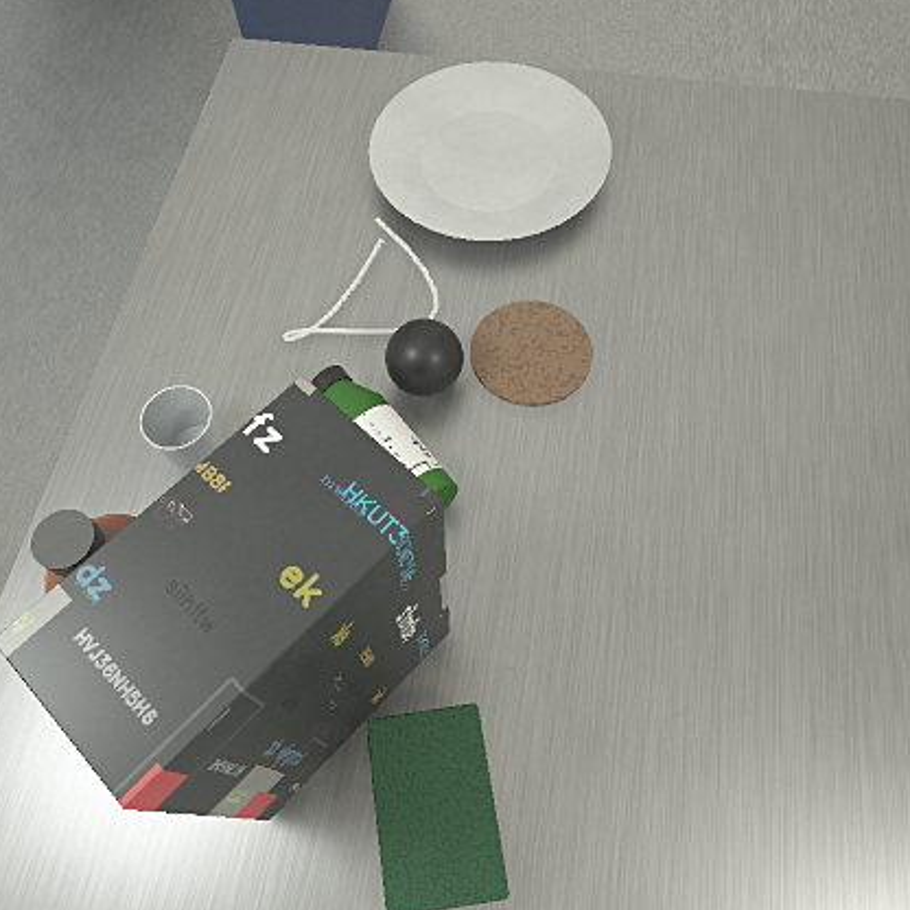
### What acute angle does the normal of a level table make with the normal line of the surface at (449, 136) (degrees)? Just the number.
1

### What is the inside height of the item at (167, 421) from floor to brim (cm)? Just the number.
4.9

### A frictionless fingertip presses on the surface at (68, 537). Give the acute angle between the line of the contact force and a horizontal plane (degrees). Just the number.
90

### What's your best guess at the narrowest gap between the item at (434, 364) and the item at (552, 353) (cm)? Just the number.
1.5

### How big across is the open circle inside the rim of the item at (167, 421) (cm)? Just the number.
4.6

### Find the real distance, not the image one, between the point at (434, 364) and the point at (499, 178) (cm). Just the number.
22.3

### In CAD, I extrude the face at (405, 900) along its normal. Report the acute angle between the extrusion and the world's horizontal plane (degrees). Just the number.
90

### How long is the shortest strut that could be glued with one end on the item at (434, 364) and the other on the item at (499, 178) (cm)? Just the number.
9.2

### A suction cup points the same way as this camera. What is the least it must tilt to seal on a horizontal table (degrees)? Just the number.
25

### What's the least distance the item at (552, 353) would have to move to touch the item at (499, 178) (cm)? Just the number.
5.1

